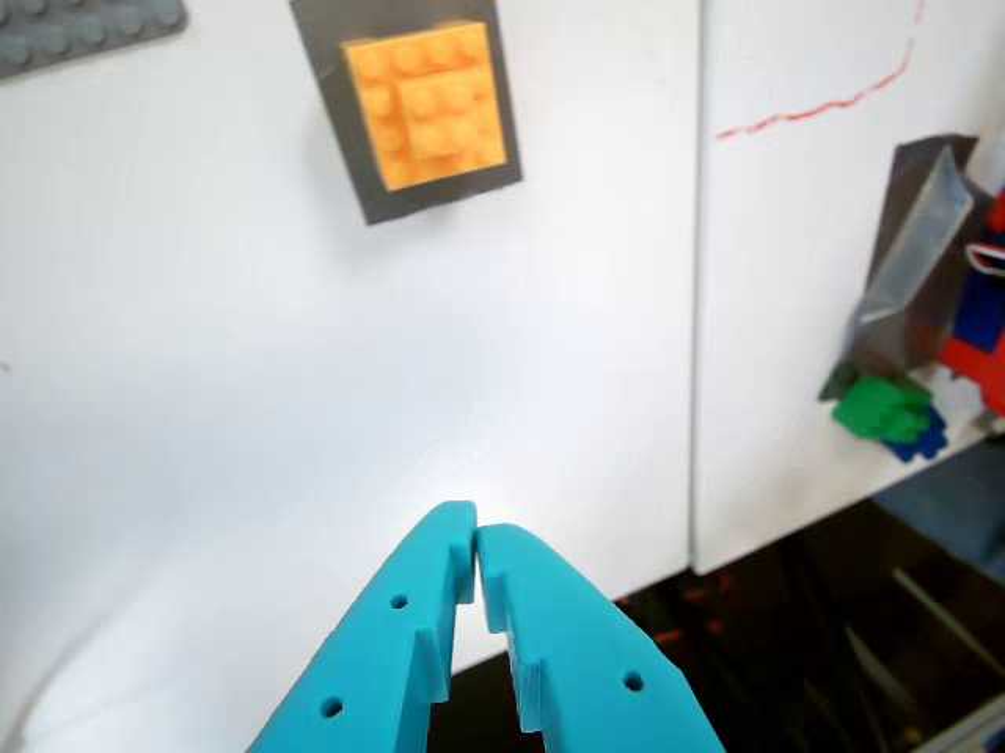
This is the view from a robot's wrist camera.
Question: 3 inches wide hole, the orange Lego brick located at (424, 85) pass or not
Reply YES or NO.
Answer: YES.

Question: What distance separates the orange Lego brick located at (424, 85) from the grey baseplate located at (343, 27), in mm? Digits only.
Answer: 31

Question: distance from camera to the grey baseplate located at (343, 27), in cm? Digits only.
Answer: 12.7

